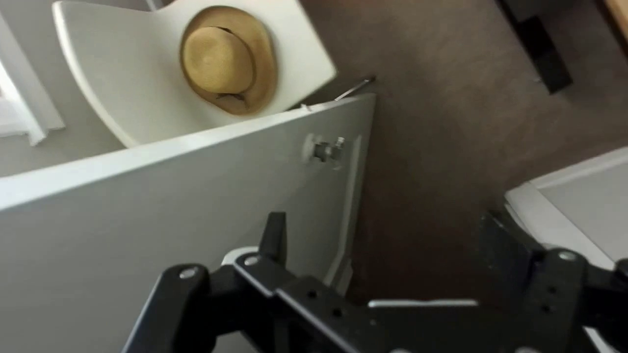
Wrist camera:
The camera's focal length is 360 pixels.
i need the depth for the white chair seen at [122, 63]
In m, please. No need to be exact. 0.9 meters.
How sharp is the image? The image is somewhat soft and grainy.
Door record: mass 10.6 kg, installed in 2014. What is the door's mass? The door's mass is 10.6 kg.
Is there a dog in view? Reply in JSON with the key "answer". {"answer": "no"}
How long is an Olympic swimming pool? An Olympic swimming pool is 50 metres long.
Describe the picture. A tan brimmed hat rests on a white chair behind a white door with a clear knob, with dark gripper parts along the bottom and a brown floor beyond.
